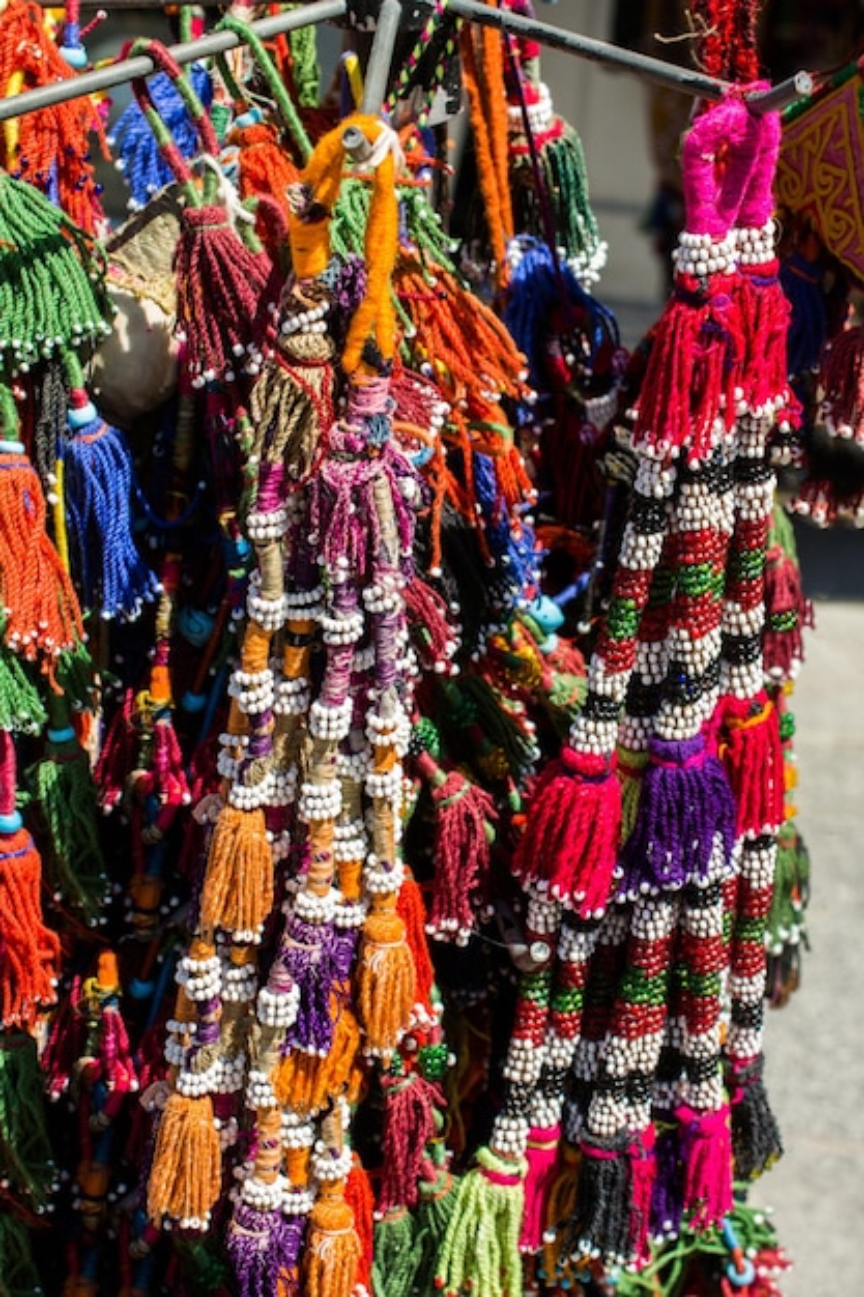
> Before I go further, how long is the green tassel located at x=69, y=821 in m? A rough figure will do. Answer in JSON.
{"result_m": 0.10}
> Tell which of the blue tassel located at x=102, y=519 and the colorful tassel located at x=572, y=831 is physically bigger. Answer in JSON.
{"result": "blue tassel"}
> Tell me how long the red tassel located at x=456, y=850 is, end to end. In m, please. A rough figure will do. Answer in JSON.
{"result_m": 0.08}
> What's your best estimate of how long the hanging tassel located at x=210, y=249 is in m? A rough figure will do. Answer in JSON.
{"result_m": 0.13}
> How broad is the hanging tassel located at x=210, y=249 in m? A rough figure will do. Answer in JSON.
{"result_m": 0.03}
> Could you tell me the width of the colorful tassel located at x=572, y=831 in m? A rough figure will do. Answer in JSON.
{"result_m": 0.04}
